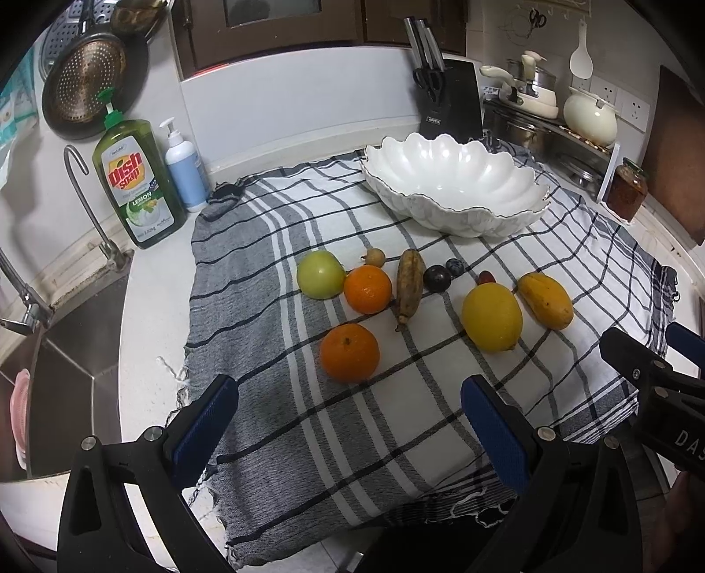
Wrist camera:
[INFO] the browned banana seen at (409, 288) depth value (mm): 243
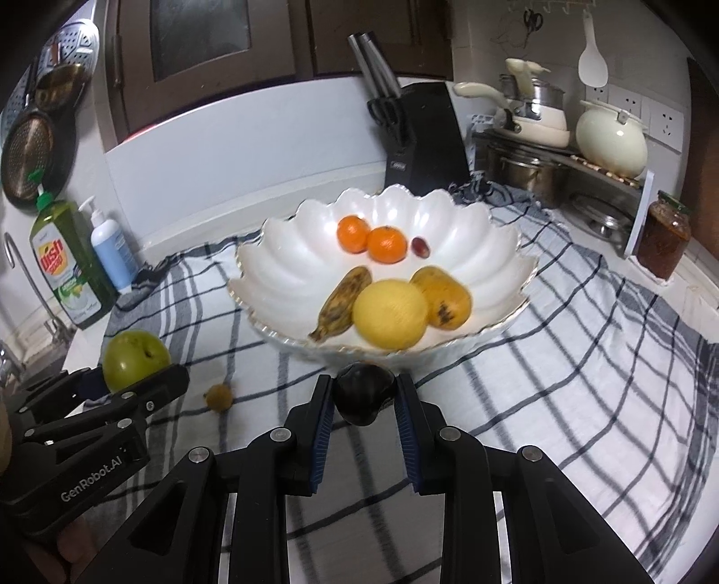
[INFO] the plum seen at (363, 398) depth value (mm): 108
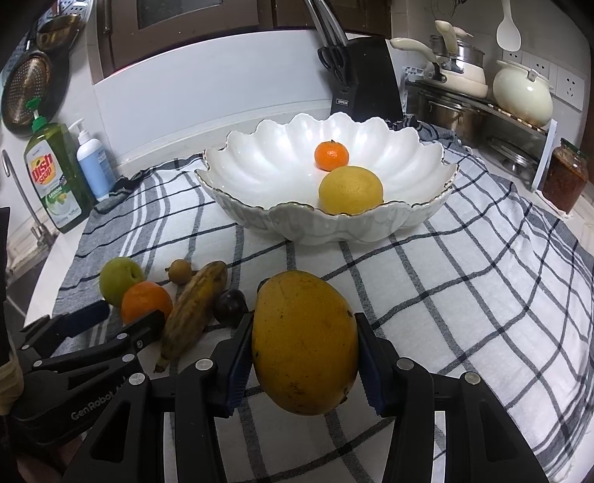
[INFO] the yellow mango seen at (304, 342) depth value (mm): 83
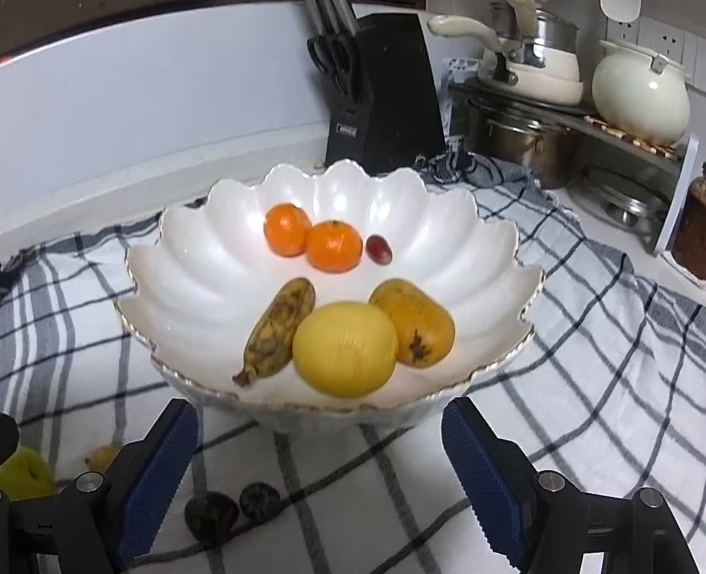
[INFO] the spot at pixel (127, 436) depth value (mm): 198
